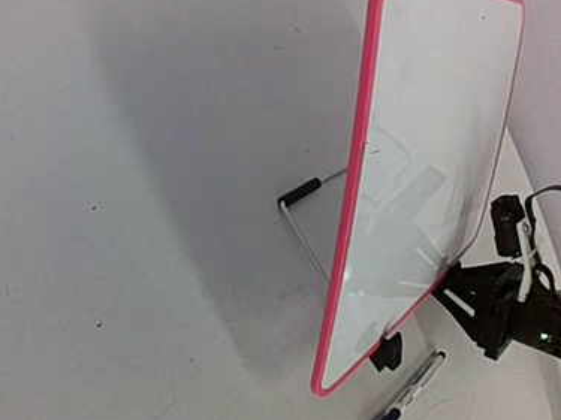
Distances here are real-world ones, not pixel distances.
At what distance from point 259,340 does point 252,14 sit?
344 millimetres

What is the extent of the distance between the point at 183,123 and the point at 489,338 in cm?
34.4

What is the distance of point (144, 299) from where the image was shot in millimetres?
335

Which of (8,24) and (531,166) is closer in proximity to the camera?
(8,24)

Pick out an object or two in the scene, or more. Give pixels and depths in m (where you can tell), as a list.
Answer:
- wire stand (301,192)
- board (419,165): 0.321 m

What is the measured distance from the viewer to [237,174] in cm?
42.6

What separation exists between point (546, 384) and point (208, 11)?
65.5cm

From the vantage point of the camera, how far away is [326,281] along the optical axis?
1.452 ft

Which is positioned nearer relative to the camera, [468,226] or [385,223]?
[385,223]

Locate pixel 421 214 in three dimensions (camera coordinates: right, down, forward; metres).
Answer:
(0.101, 0.003, 0.357)

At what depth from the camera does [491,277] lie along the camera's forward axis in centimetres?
46.8

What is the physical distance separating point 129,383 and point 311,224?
219mm

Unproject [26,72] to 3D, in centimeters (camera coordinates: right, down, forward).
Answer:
(-19.0, -10.5, 34.1)

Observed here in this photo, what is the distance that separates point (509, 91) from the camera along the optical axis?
1.534 feet

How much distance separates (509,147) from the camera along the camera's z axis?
82.2 centimetres

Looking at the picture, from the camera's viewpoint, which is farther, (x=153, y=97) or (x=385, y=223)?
(x=153, y=97)

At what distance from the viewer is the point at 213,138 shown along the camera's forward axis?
425mm

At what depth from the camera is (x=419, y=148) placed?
310mm
